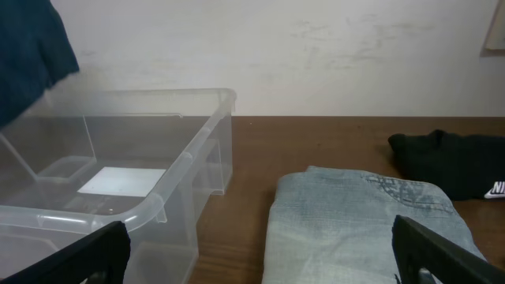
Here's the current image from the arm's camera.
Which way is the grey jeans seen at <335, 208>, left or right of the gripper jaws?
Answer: right
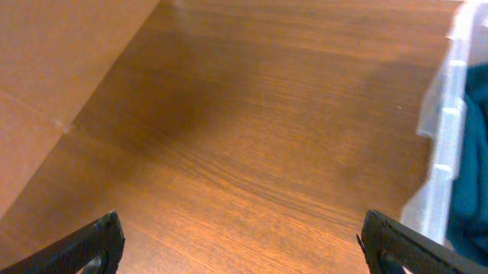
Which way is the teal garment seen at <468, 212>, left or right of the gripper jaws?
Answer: right
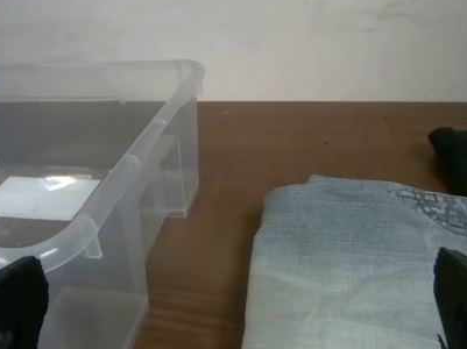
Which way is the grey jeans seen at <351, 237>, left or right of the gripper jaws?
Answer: right
